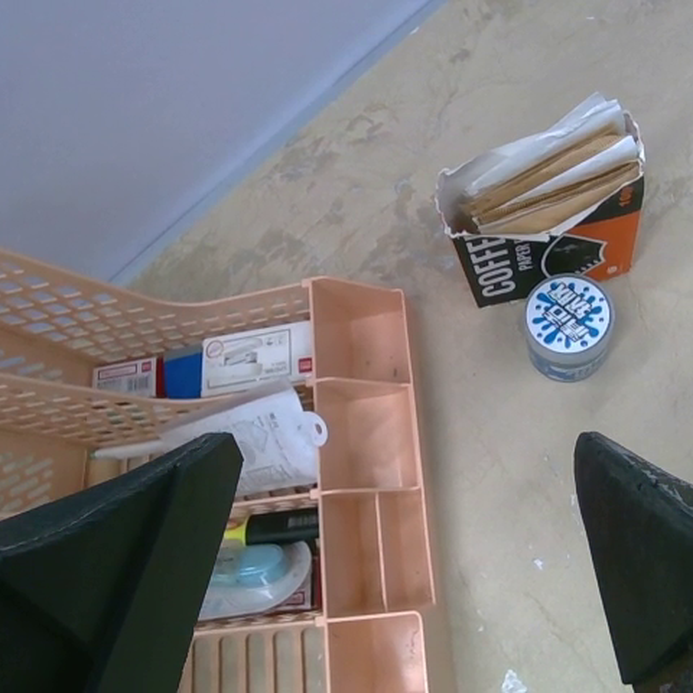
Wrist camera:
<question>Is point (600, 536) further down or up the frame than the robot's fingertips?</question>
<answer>Point (600, 536) is further down in the frame.</answer>
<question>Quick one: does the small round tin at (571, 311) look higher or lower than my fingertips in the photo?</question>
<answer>In the photo, the small round tin at (571, 311) appears higher than the fingertips.</answer>
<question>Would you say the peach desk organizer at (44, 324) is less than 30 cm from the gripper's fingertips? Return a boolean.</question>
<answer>False</answer>
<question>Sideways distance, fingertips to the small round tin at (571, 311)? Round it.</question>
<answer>It's 11 cm right.</answer>
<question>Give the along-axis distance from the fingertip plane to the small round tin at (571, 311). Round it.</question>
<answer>Something like 21 cm.</answer>
